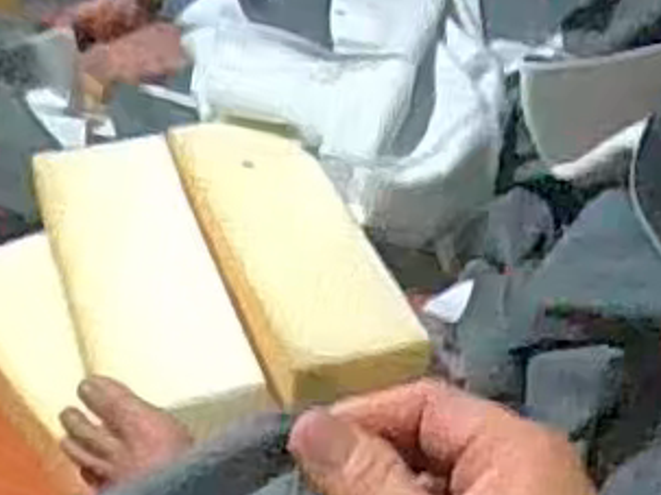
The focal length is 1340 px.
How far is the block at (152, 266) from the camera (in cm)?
112.8
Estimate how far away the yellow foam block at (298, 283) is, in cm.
118.4
